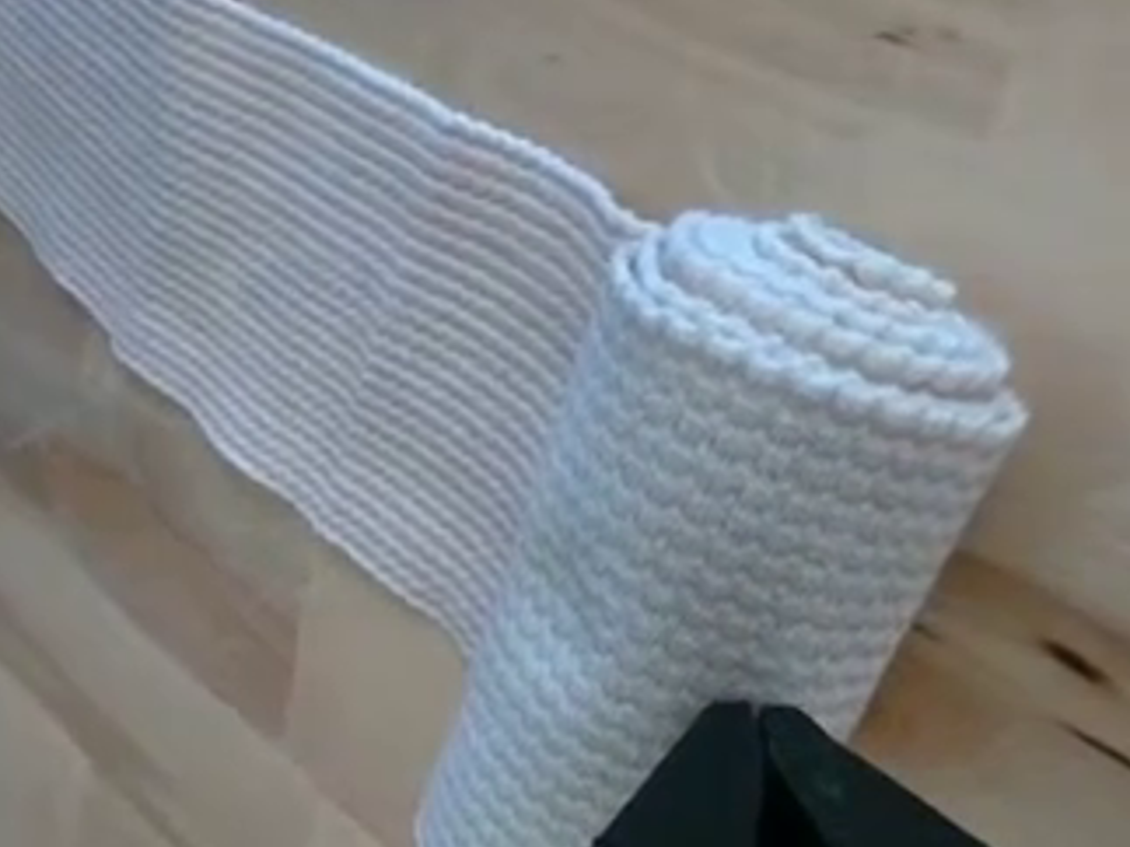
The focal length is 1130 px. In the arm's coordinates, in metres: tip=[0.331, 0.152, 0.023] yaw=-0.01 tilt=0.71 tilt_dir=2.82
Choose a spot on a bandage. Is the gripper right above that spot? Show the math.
Bandage: at (718, 519)
Spot straight below the gripper: (916, 677)
Error right in the image: about -0.005 m
Error up in the image: about 0.021 m
Image right, in the arm's axes = (cos(yaw), sin(yaw)) = (cos(-0.01), sin(-0.01)) = (1.000, -0.010)
Image up, in the arm's axes = (-sin(yaw), cos(yaw)) = (0.010, 1.000)
Move = error right * image right + error up * image up = -0.005 * (1.000, -0.010) + 0.021 * (0.010, 1.000) = (-0.005, 0.021) m
New position = tip + move = (0.331, 0.152) + (-0.005, 0.021) = (0.326, 0.173) m
Length of the move = sqrt((-0.005)^2 + 0.021^2) = 0.022 m
Lined up (within 0.02 m)? 0.022 >= 0.02, so no
